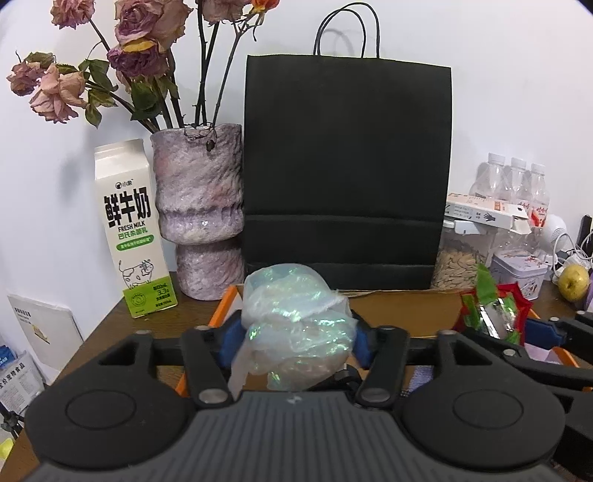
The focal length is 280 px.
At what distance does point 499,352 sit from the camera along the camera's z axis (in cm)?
7.7

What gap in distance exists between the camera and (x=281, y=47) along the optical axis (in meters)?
0.344

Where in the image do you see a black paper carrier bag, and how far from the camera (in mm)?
(346, 174), 312 mm

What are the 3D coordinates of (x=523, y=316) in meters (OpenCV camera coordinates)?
(0.151, 0.046, 0.132)

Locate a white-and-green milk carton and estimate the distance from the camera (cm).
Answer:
(129, 226), 29.8 cm

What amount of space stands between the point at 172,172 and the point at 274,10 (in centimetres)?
30.6

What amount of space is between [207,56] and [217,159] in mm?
126

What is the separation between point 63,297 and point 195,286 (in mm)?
527

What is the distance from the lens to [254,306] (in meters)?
0.124

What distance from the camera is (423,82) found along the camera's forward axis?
0.842ft

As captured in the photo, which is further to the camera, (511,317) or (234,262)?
(234,262)

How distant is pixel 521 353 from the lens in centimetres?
6.7

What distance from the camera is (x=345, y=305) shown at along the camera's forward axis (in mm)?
126

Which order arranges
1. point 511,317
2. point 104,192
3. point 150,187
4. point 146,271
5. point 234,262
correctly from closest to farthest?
point 511,317 < point 104,192 < point 150,187 < point 146,271 < point 234,262

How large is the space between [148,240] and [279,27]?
369 mm

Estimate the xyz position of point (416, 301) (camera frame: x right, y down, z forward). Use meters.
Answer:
(0.132, 0.059, 0.279)

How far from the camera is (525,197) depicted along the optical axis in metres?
0.384

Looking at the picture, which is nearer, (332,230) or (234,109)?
(332,230)

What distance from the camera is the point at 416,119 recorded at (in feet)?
0.904
